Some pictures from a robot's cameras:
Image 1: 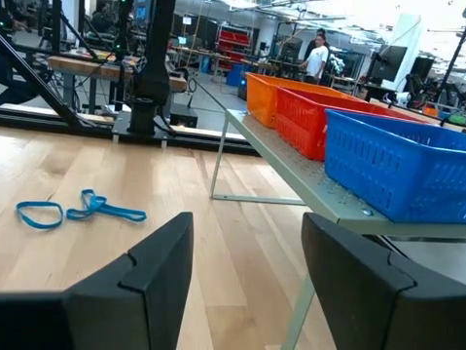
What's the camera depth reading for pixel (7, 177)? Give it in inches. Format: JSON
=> {"value_in": 18.4}
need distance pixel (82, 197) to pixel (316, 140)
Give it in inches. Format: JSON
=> {"value_in": 13.4}
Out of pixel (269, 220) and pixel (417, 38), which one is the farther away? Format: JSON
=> {"value": "pixel (417, 38)"}
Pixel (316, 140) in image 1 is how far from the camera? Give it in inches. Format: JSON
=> {"value_in": 12.6}
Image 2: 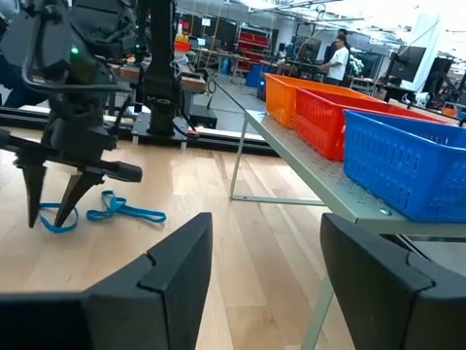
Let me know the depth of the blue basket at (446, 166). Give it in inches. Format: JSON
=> {"value_in": 7.5}
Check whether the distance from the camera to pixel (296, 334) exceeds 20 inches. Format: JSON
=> {"value": false}
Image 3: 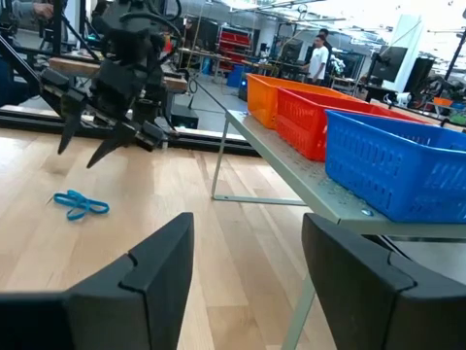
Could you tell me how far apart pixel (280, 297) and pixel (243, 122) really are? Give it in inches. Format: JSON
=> {"value_in": 8.9}
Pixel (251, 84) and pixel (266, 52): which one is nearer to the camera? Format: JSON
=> {"value": "pixel (251, 84)"}
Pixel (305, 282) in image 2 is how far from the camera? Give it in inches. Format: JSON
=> {"value_in": 15.0}
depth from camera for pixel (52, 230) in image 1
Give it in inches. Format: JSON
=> {"value_in": 15.0}
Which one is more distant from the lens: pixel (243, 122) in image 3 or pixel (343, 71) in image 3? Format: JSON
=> {"value": "pixel (343, 71) in image 3"}
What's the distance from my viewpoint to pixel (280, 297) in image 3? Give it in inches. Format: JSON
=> {"value_in": 14.2}
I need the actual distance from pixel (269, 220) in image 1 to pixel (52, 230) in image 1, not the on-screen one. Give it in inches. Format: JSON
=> {"value_in": 12.3}
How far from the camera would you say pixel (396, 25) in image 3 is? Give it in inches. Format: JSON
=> {"value_in": 148.2}
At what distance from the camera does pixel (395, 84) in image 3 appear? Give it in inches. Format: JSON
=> {"value_in": 149.7}
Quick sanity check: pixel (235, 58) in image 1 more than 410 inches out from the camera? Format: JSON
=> {"value": false}
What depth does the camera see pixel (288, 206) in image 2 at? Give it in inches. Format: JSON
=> {"value_in": 22.0}
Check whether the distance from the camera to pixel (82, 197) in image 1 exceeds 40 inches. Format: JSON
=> {"value": false}
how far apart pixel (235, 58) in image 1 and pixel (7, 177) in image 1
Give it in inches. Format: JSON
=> {"value_in": 160.0}
